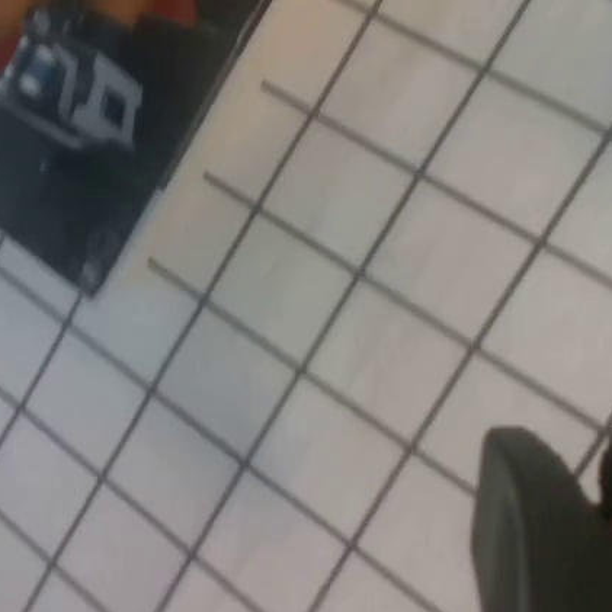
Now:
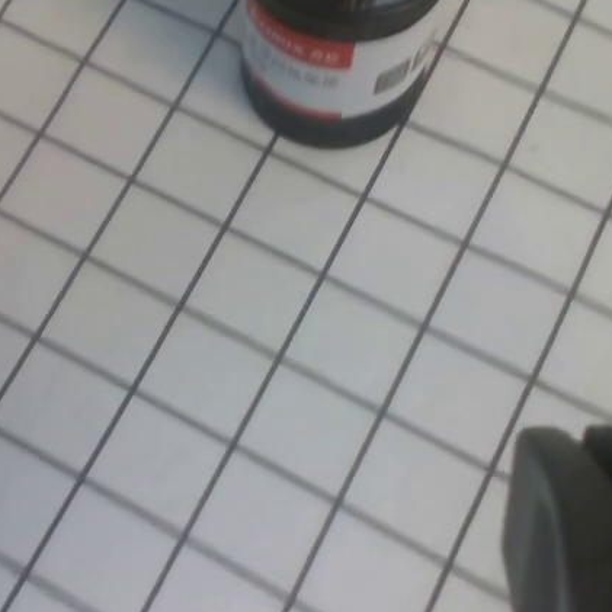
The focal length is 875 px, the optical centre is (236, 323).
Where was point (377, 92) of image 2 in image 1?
out of view
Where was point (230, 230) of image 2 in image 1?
out of view
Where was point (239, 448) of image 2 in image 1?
out of view
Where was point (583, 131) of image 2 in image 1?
out of view
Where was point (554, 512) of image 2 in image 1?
on the gripper
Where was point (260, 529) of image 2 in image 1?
out of view
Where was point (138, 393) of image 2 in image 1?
out of view
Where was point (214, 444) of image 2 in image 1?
out of view
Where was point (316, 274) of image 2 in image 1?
out of view
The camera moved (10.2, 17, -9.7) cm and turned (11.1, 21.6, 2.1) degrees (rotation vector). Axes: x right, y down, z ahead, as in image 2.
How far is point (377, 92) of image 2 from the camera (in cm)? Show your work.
Match in image 1: out of view, so can't triangulate
Estimated depth ≈ 34.5 cm
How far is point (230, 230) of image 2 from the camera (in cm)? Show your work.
Match in image 1: out of view, so can't triangulate
Estimated depth ≈ 38.3 cm
